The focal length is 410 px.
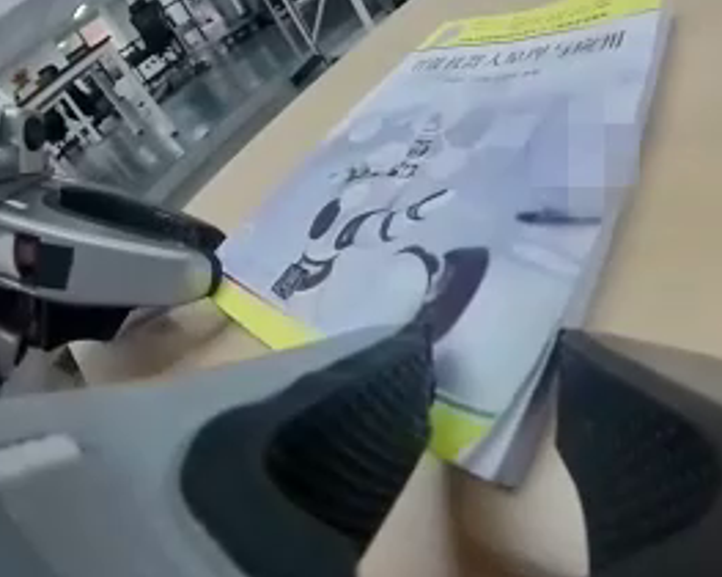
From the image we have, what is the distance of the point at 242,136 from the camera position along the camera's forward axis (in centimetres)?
216.8

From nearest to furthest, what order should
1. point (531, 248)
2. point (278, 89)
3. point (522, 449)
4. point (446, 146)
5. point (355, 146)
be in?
point (522, 449)
point (531, 248)
point (446, 146)
point (355, 146)
point (278, 89)

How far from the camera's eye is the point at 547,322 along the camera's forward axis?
0.381ft

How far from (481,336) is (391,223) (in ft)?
0.248

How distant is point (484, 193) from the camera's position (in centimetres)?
16.2

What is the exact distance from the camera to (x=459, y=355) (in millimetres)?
129

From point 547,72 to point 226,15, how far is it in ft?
18.672

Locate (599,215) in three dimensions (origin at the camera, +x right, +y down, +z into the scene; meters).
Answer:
(0.078, -0.020, 0.123)

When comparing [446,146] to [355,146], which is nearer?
[446,146]

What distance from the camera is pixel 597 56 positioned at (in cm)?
16.5

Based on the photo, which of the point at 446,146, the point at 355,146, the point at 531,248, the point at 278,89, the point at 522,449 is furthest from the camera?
the point at 278,89

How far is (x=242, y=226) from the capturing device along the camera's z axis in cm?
25.5

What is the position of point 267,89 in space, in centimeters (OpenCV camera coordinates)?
(-63.4, -117.8, 246.1)

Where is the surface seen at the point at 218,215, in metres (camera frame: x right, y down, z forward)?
(-0.100, -0.046, 0.300)

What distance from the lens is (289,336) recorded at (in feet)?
0.582

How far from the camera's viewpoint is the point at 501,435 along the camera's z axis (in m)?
0.109

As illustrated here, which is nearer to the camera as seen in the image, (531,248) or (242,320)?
(531,248)

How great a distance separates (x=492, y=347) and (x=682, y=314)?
2.15 inches

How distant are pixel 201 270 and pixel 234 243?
0.051m

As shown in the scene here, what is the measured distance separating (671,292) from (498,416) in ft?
0.195

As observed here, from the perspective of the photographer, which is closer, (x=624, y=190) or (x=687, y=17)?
(x=624, y=190)

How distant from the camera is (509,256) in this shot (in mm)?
137

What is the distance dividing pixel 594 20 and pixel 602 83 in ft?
0.241
